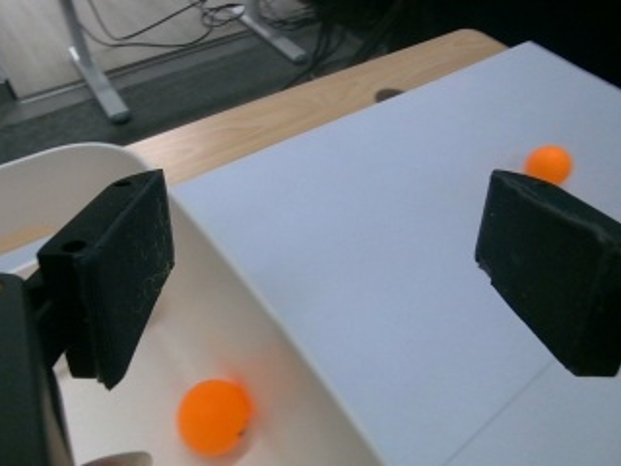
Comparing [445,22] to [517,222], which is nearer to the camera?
[517,222]

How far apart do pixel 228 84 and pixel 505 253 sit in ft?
5.81

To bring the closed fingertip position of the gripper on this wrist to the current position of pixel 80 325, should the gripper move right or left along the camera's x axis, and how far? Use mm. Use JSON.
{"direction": "left", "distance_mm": 42}

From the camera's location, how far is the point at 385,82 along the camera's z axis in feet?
1.85

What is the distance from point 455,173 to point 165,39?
1866 millimetres

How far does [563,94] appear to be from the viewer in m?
0.54

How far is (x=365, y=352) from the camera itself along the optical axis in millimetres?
297

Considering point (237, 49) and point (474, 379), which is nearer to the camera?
point (474, 379)

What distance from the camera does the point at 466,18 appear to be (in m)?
1.44

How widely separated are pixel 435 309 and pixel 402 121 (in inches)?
9.24

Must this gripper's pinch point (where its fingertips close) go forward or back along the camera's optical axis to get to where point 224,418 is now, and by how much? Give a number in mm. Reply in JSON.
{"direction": "forward", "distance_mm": 130}

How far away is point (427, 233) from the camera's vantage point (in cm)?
37.0

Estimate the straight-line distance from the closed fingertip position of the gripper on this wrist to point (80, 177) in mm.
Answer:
151

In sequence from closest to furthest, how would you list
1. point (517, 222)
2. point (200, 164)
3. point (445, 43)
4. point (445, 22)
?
point (517, 222)
point (200, 164)
point (445, 43)
point (445, 22)

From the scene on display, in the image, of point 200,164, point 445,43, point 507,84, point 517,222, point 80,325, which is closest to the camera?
point 80,325

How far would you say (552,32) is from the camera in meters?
1.22

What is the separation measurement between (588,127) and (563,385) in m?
0.34

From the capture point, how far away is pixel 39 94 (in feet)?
5.14

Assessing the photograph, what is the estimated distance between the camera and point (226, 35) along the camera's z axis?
6.441 ft

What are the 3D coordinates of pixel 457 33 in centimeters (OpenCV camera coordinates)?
(23.0, -31.3, 66.6)

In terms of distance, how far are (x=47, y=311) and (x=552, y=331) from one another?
9.5 cm

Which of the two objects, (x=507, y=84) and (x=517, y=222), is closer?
(x=517, y=222)

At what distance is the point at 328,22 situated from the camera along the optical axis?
2050 millimetres

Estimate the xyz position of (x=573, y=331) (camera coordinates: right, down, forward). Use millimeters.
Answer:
(50, 19, 81)

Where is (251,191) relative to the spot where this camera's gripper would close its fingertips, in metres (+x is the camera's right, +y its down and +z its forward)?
(-0.056, -0.034, 0.278)

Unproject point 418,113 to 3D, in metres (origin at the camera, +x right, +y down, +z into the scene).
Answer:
(0.122, -0.136, 0.484)

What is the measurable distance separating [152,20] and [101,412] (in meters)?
2.18
